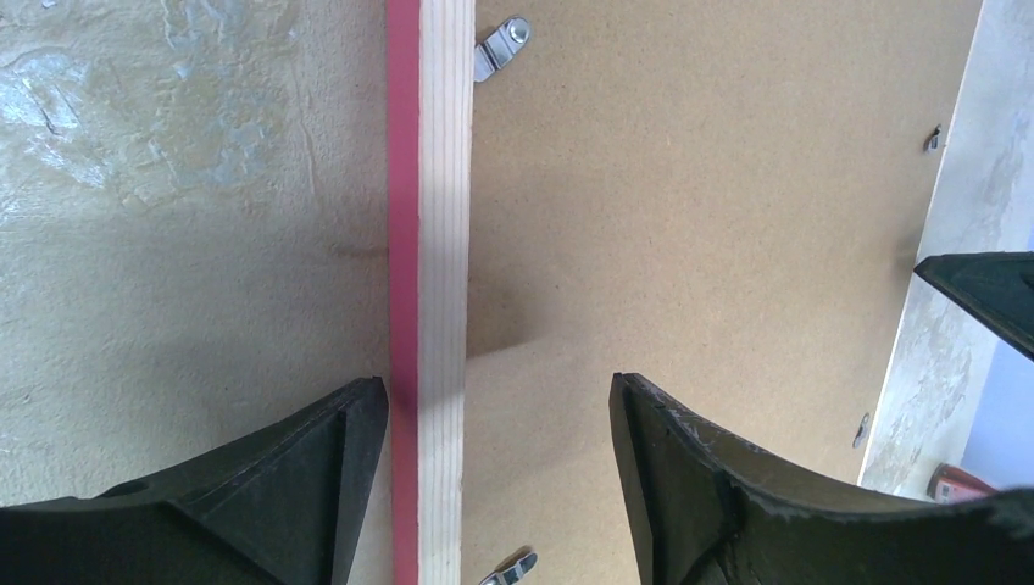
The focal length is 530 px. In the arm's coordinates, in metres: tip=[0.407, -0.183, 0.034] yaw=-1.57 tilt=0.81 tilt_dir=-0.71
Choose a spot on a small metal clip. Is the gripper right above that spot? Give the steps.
Small metal clip: at (493, 51)
Where the gripper would land: (475, 371)
Offset right in the image ≈ 0.003 m
Offset up in the image ≈ 0.088 m
Image right, in the arm's axes = (cos(yaw), sin(yaw)) = (cos(-1.57), sin(-1.57)) = (0.001, -1.000)
Image up, in the arm's axes = (-sin(yaw), cos(yaw)) = (1.000, 0.001)
Move = offset right × image right + offset up × image up = 0.003 × (0.001, -1.000) + 0.088 × (1.000, 0.001) = (0.088, -0.003) m
Target = tip + move = (0.407, -0.183) + (0.088, -0.003) = (0.495, -0.186) m
Length of the move = √(0.088² + (-0.003)²) = 0.088 m
Lined up (within 0.02 m)? 0.088 ≥ 0.02, so no
